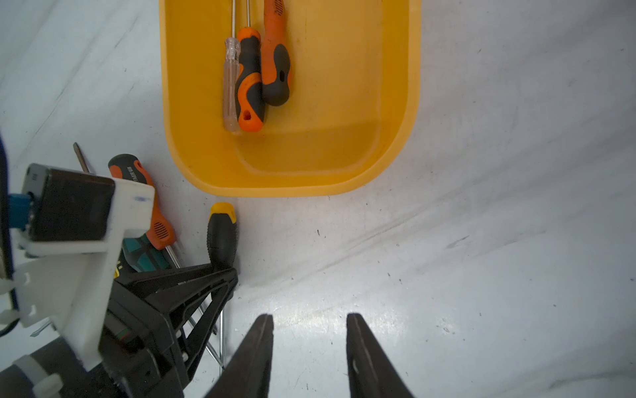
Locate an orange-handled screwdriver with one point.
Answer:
[155,213]

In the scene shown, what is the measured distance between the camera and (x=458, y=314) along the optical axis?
0.167 meters

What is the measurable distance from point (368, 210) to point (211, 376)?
8.87 inches

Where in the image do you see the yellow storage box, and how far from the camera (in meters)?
(344, 103), 0.182 meters

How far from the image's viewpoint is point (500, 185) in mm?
157

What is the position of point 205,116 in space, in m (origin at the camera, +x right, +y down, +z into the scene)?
(-0.086, -0.063, 0.183)

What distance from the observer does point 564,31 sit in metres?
0.145

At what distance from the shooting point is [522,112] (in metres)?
0.153

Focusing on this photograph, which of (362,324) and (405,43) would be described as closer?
(362,324)

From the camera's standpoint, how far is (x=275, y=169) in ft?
0.661

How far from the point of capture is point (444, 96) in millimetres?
165

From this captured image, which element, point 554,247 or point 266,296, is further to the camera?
point 266,296

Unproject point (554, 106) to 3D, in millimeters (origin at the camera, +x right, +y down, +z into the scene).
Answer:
(163, -57, 148)

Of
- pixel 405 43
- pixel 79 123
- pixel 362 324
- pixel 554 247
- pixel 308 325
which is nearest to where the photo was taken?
pixel 362 324

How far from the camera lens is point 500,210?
0.158m

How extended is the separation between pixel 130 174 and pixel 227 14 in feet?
0.565

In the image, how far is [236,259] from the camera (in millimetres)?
219

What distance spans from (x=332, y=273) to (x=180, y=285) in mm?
117
